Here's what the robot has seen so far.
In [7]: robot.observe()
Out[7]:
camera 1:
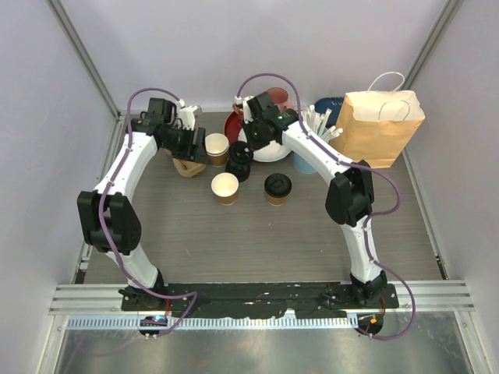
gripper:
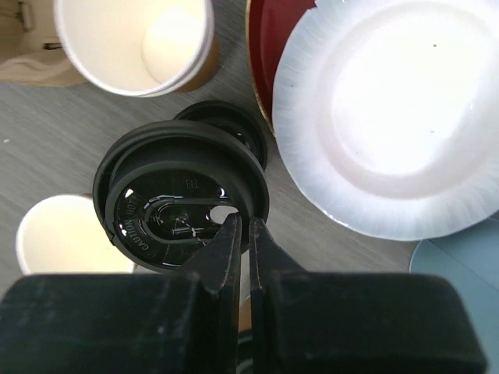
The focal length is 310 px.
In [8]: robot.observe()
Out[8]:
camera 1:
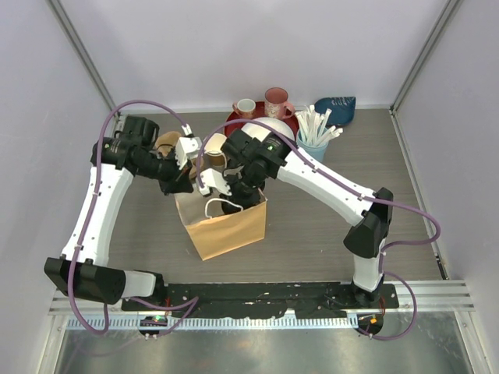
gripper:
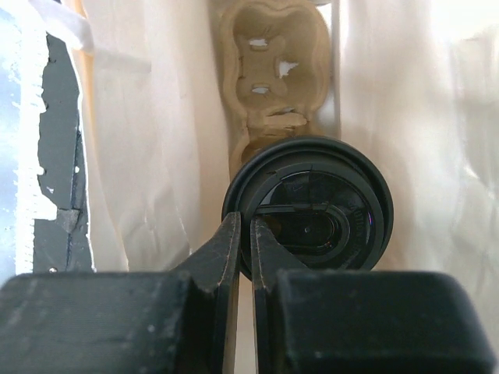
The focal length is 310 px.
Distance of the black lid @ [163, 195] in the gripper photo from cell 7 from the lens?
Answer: 0.138 m
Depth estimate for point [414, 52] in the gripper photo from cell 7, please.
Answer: 0.242 m
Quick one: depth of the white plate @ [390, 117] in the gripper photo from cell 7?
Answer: 0.255 m
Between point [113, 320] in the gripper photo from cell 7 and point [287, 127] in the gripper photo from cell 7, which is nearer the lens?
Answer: point [113, 320] in the gripper photo from cell 7
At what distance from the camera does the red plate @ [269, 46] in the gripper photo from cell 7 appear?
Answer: 0.260 m
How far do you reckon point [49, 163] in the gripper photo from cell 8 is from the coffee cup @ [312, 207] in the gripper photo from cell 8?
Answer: 0.343 m
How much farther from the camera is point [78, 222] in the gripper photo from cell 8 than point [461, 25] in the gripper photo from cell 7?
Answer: 0.151 m
